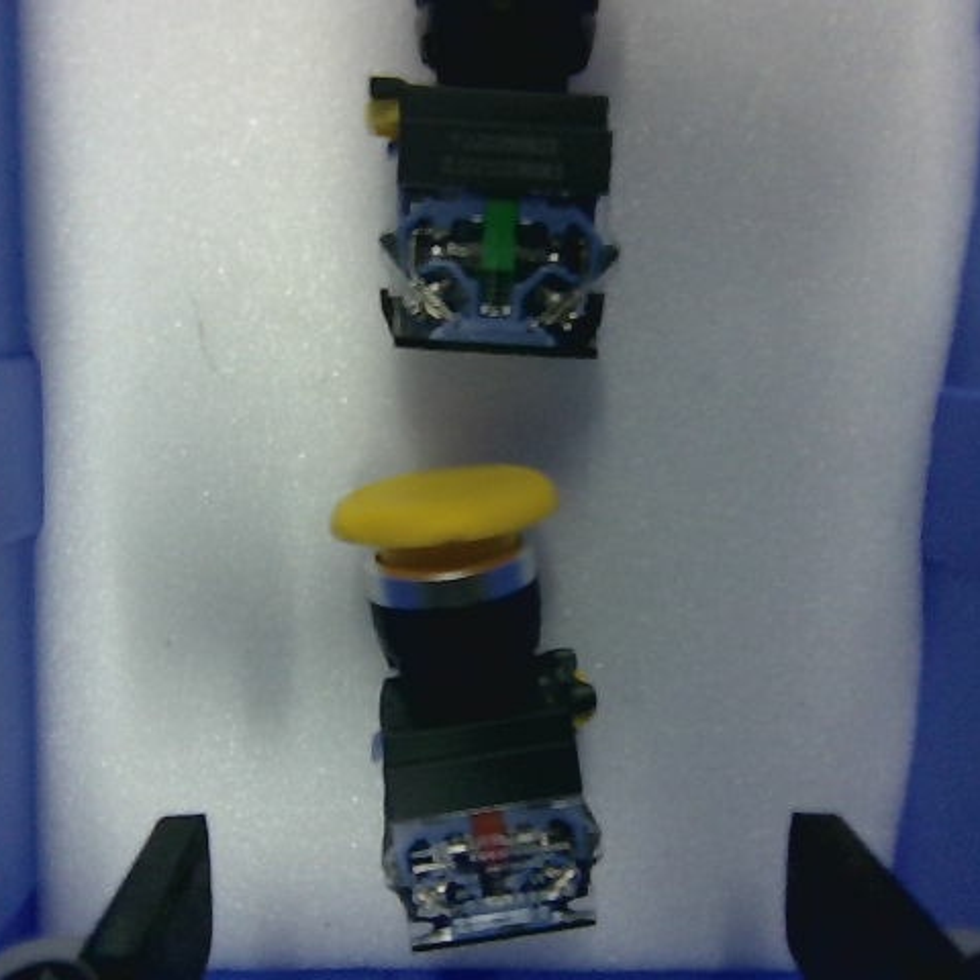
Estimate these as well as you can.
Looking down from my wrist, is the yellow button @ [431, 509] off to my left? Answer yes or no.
Yes
